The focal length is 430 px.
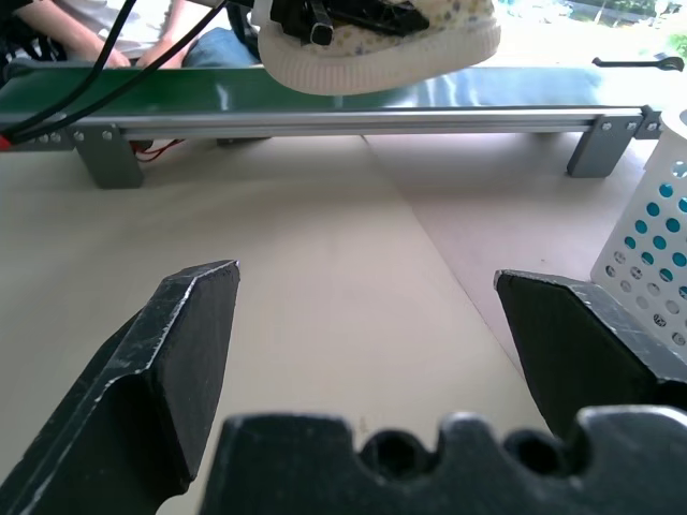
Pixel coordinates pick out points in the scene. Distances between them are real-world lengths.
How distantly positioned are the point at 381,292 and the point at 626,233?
0.166 metres

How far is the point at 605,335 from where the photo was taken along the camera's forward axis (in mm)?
66

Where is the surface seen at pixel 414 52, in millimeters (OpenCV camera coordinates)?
(46, -127, 258)

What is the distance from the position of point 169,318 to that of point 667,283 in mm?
293

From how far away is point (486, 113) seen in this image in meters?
0.375

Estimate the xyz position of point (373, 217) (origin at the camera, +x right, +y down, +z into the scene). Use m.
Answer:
(0.029, -0.036, 0.367)

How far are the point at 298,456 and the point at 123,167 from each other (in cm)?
38.7

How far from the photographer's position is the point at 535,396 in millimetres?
88

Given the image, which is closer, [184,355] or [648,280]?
[184,355]

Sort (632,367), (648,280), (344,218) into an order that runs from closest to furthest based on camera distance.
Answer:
(632,367) < (648,280) < (344,218)

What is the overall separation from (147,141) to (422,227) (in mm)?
260

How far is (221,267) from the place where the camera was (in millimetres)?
92

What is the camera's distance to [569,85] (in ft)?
1.358

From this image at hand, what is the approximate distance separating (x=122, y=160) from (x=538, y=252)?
360 millimetres

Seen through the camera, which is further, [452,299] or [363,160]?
[363,160]

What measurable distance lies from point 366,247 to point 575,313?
0.271m

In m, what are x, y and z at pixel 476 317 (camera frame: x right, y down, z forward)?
(0.096, 0.041, 0.297)

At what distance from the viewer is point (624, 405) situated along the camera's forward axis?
63 mm

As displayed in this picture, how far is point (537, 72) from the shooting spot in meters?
0.429

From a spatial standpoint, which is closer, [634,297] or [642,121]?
[634,297]

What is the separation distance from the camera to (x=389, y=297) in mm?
308

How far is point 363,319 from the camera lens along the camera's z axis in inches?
11.52

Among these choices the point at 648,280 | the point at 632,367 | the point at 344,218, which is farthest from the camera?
the point at 344,218
